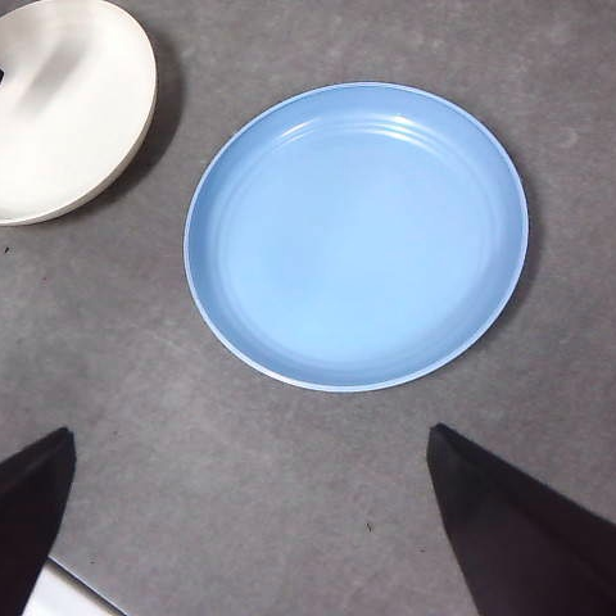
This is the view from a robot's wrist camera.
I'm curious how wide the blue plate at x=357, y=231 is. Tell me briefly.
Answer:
Looks like 19.8 cm.
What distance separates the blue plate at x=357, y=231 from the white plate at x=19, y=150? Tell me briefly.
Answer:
Approximately 26.5 cm.
